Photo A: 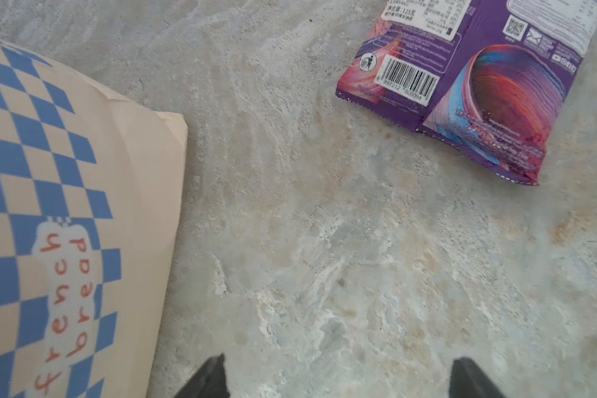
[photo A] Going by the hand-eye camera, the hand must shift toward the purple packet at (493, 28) up.
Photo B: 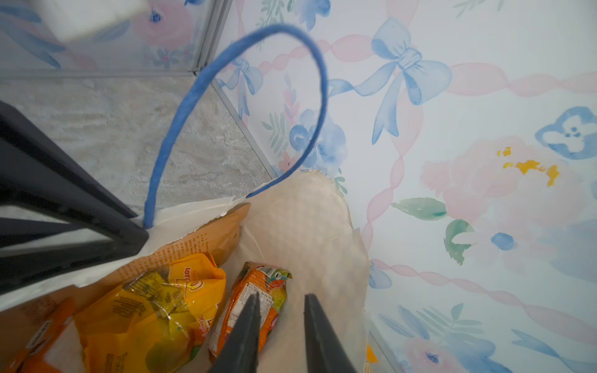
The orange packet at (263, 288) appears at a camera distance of 292mm.
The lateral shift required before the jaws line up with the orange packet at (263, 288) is 24mm left.
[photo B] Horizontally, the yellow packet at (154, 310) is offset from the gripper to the left.
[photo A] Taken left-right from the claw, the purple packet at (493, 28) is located 97mm right.
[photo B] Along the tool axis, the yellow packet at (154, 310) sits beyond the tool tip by 98mm.
